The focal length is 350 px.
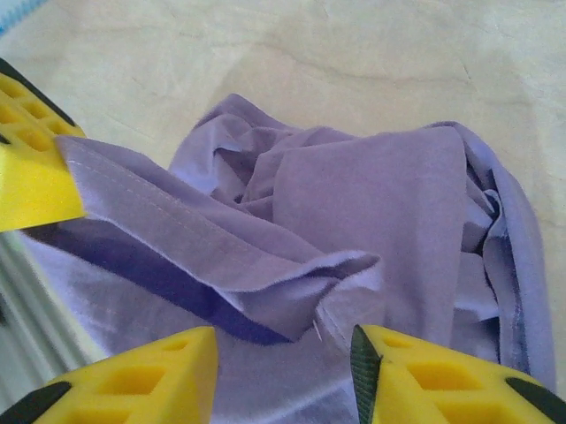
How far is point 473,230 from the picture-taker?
0.265m

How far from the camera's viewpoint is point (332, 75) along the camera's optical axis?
365 mm

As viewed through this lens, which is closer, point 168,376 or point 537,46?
point 168,376

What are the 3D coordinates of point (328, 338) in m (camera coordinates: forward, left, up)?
(0.126, -0.018, -0.046)

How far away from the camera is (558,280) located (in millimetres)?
264

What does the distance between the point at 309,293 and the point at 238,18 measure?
0.392 metres

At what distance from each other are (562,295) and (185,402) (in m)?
0.304

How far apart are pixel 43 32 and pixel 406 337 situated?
1.947ft

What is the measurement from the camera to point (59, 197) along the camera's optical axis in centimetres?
12.5

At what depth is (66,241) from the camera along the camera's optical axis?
5.39 inches

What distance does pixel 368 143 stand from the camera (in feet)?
0.702

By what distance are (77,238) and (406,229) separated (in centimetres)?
15.7

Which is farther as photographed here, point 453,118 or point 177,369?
point 453,118

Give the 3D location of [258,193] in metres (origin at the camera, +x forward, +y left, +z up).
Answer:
(0.248, 0.014, 0.014)

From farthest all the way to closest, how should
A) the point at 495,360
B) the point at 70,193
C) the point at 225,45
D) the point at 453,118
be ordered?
the point at 225,45 → the point at 453,118 → the point at 495,360 → the point at 70,193

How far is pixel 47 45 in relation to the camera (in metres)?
0.461

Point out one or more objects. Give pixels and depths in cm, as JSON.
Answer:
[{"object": "t-shirt", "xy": [354, 203], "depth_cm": 20.3}]

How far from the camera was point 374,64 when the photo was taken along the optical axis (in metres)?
0.361
